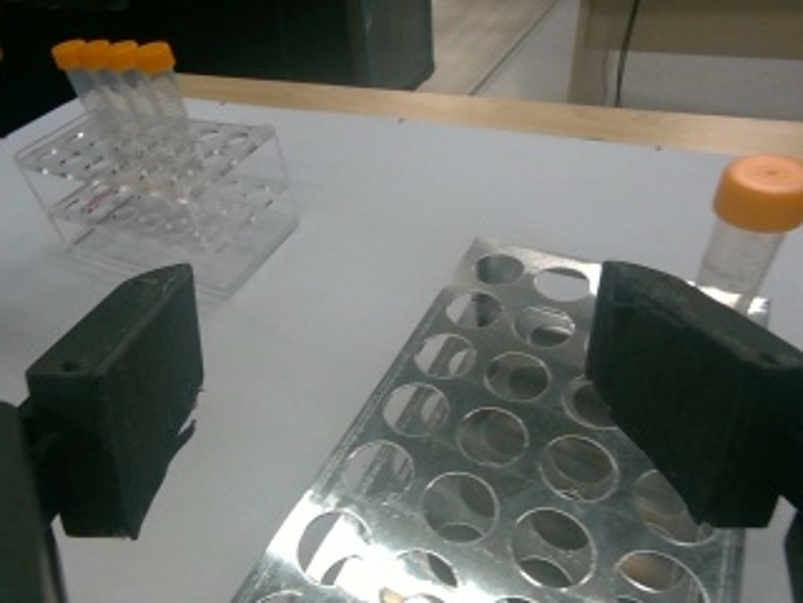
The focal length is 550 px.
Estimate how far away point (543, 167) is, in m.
0.389
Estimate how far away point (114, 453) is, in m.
0.070
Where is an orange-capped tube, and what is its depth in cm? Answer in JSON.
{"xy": [771, 182], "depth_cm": 13.4}
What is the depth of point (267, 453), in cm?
24.6
